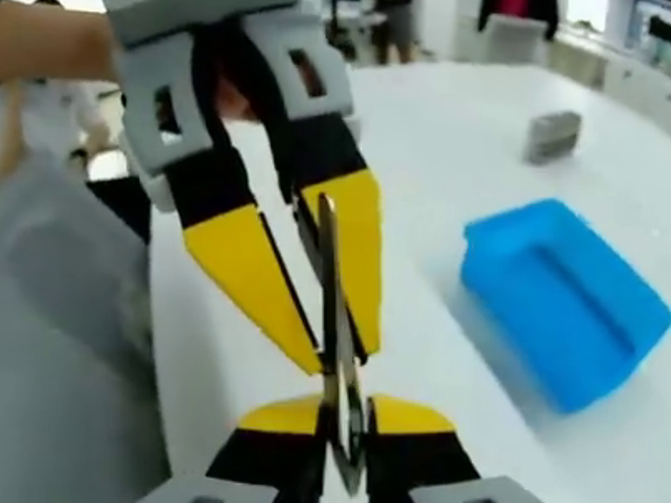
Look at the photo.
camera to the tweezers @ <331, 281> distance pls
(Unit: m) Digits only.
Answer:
0.085
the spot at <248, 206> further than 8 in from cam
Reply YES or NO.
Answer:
NO
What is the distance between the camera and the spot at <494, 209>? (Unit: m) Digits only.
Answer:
0.369
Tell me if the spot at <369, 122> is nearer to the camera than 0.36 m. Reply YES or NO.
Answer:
NO
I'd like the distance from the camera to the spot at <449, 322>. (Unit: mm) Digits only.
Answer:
267
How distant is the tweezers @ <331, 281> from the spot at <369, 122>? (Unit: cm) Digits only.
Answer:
51.0
